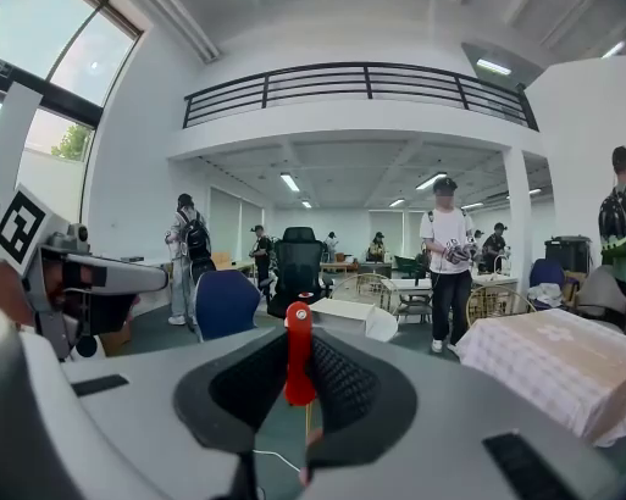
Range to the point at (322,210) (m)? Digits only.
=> 5.11
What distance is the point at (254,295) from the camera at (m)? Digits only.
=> 1.20
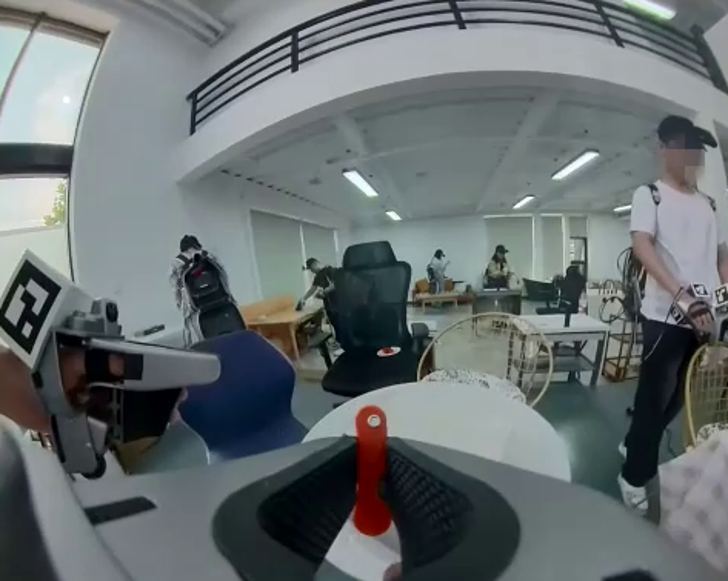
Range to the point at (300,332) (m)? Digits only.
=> 3.77
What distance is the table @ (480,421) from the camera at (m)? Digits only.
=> 0.30
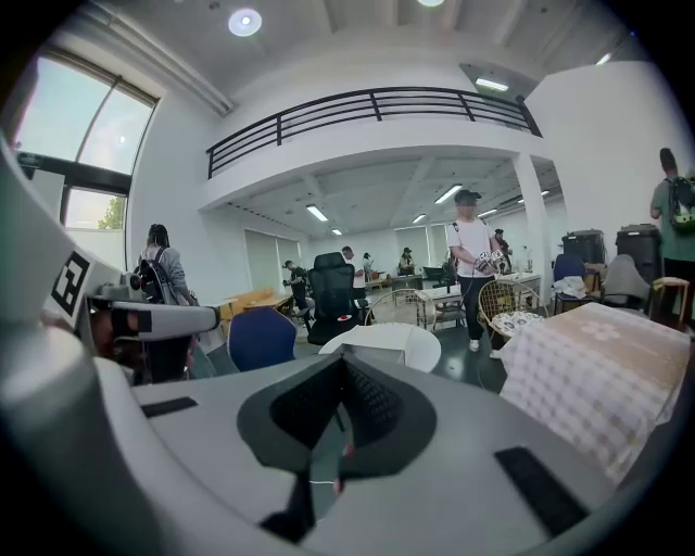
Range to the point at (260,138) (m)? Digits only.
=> 2.03
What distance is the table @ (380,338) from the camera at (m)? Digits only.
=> 0.57
